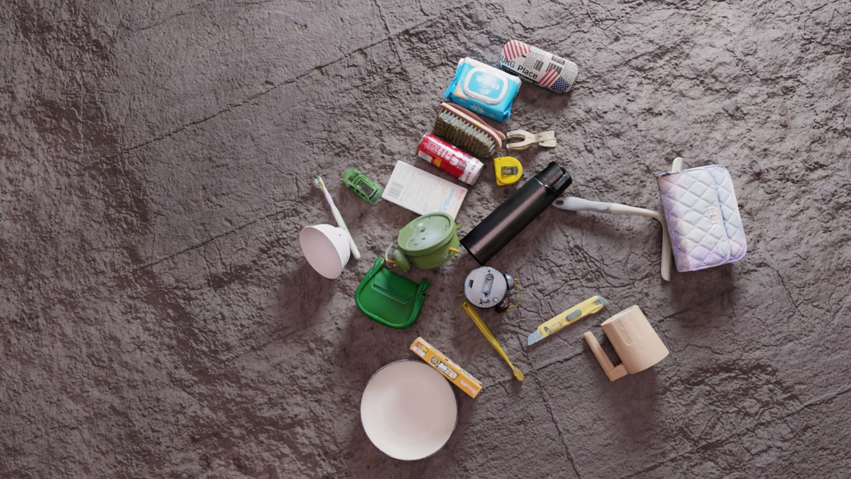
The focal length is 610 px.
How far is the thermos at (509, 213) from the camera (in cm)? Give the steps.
Opposite edges: (470, 254), (565, 168)
True size parallel to the image plane ≈ 24.8 cm
Size in pixels = √((565 - 470)² + (254 - 168)²) = 128 px
Depth = focal length · true size / size in pixels = 610 · 24.8 / 128 = 118.2 cm
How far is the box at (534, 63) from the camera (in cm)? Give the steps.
Opposite edges: (501, 51), (575, 81)
True size parallel to the image plane ≈ 15.9 cm
Size in pixels = √((575 - 501)² + (81 - 51)²) = 80 px
Depth = focal length · true size / size in pixels = 610 · 15.9 / 80 = 121.2 cm
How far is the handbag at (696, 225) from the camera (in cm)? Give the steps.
Opposite edges: (692, 168), (714, 267)
True size parallel to the image plane ≈ 19.2 cm
Size in pixels = √((714 - 692)² + (267 - 168)²) = 101 px
Depth = focal length · true size / size in pixels = 610 · 19.2 / 101 = 116.0 cm
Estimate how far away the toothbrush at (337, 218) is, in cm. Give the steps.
Opposite edges: (316, 177), (359, 259)
True size parallel to the image plane ≈ 19.0 cm
Size in pixels = √((359 - 316)² + (259 - 177)²) = 93 px
Depth = focal length · true size / size in pixels = 610 · 19.0 / 93 = 124.6 cm
